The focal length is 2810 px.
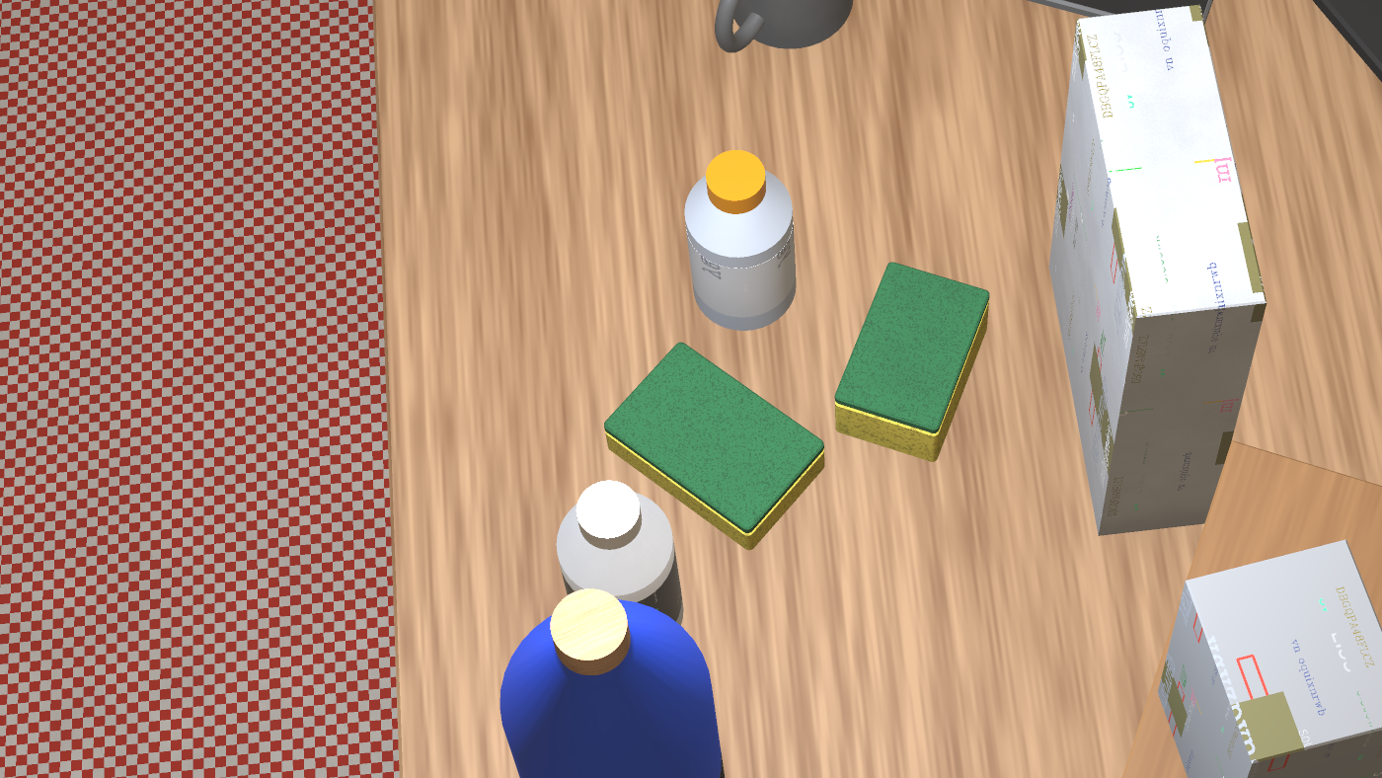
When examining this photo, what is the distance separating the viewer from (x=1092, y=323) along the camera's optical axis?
1363 mm

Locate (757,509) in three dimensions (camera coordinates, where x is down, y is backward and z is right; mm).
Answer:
(61, -1418, 34)

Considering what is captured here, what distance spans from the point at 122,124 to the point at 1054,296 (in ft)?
4.568

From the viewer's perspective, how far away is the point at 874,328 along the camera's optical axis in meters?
1.448

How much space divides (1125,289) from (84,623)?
4.603 feet

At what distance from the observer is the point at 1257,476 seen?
4.024 ft

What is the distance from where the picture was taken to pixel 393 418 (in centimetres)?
148.6

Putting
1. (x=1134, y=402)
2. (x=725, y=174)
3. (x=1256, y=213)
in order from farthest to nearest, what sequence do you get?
(x=1256, y=213)
(x=725, y=174)
(x=1134, y=402)

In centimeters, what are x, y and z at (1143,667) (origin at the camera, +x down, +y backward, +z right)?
(13.9, -139.7, 22.5)

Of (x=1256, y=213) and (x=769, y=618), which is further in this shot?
(x=1256, y=213)

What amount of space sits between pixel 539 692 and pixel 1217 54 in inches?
25.22

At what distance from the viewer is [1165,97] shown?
1276 mm

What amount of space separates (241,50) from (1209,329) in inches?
63.84

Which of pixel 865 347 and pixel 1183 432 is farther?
pixel 865 347

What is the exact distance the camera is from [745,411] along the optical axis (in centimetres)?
144.4

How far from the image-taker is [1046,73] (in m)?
1.561

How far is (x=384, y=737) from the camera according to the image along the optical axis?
236.1 cm

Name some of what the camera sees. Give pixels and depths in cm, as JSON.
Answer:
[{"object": "sponge", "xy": [911, 361], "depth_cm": 143.8}]
